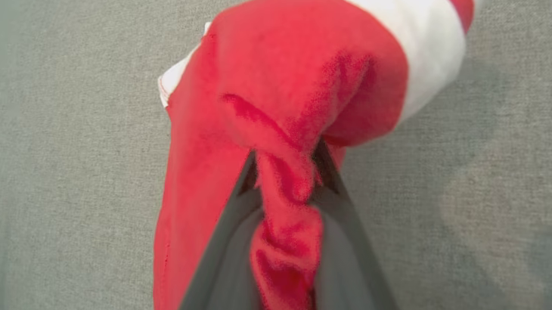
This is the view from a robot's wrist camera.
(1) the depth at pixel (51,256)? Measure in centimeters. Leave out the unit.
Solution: 29.3
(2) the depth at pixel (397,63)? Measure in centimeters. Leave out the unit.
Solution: 8.3
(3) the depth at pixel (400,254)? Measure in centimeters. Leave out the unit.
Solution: 16.3
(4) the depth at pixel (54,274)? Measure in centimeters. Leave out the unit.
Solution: 28.8
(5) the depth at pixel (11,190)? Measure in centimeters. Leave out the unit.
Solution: 33.8
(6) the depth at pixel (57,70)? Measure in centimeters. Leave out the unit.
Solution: 33.2
